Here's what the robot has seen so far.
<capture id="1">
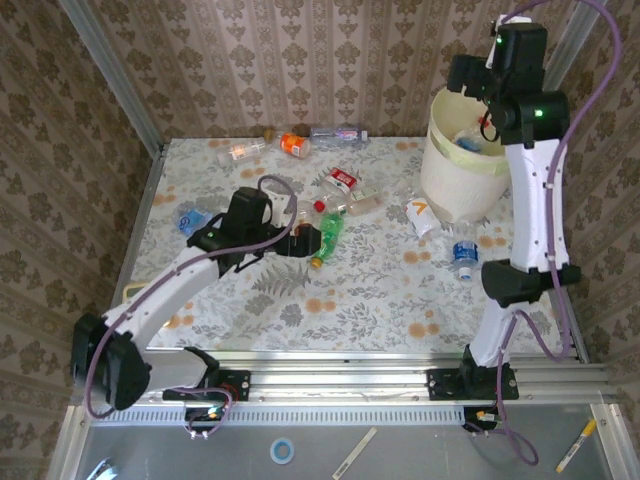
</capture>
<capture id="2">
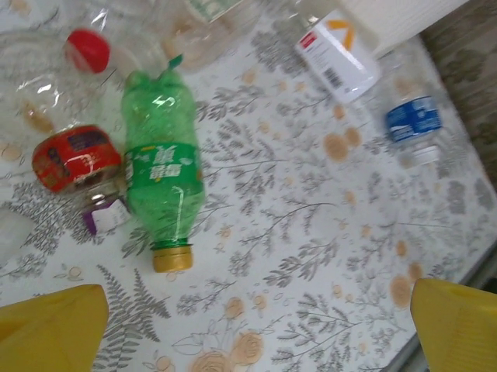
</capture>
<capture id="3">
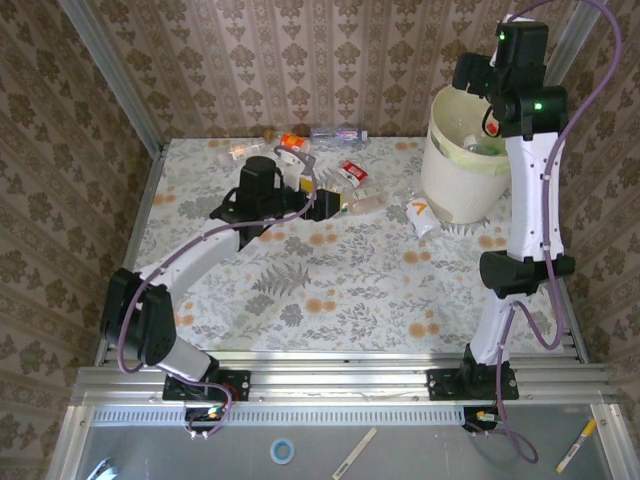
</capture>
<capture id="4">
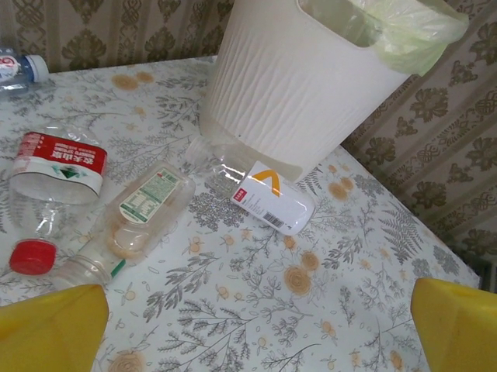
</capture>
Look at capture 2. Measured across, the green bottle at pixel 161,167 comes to 5 cm.
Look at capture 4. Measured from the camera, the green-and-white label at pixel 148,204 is 30 cm away.
